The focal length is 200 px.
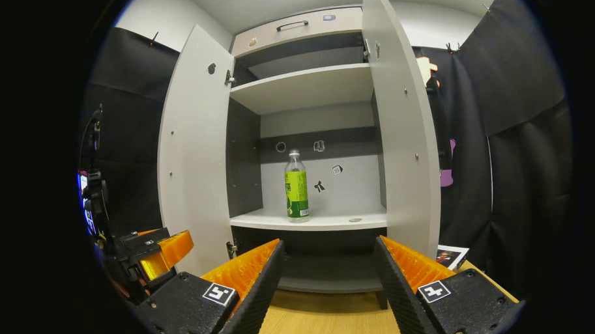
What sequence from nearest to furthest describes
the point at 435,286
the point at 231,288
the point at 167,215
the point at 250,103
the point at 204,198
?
the point at 435,286, the point at 231,288, the point at 167,215, the point at 204,198, the point at 250,103

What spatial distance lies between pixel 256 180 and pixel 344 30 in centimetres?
69.4

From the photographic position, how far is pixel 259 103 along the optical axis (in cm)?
69.0

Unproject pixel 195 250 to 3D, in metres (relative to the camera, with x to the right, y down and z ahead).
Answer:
(-0.275, 0.238, 0.406)

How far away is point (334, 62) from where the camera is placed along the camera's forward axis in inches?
25.01

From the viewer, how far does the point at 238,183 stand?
65.8 centimetres

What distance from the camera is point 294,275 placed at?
0.51 meters

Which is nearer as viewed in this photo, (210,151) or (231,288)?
(231,288)

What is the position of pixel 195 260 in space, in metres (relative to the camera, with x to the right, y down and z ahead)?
(-0.278, 0.266, 0.397)

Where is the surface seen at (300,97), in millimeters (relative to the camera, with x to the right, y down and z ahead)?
(3, -275, 649)

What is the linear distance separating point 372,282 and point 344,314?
132mm

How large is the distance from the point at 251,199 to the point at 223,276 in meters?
0.65

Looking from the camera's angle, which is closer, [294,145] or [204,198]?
[204,198]

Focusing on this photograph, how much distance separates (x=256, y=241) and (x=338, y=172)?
17.00 inches

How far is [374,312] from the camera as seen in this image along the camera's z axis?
0.34 m

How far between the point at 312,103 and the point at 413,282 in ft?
2.38

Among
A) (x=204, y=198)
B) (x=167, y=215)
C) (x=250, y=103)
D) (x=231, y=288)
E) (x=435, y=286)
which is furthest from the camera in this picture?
(x=250, y=103)

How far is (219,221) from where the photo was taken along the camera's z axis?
1.737 ft

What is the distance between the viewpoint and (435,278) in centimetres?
6.8

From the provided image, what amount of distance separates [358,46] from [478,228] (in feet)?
3.73

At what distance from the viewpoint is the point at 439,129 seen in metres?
0.76

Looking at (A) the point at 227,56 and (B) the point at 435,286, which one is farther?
(A) the point at 227,56

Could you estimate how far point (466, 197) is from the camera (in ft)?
2.26
